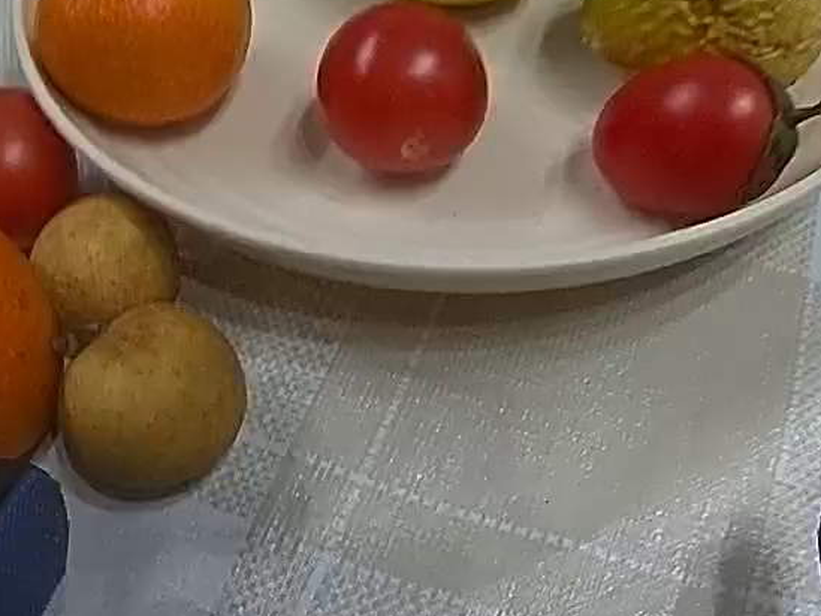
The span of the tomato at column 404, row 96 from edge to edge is 1 inch.
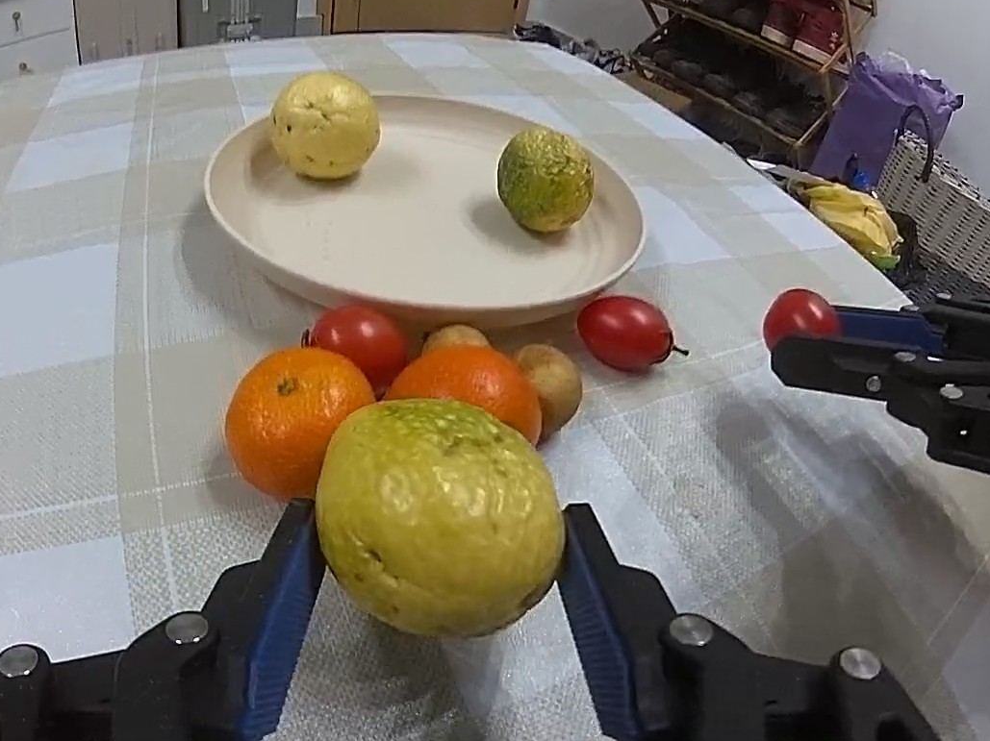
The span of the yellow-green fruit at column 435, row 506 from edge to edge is 2 inches.
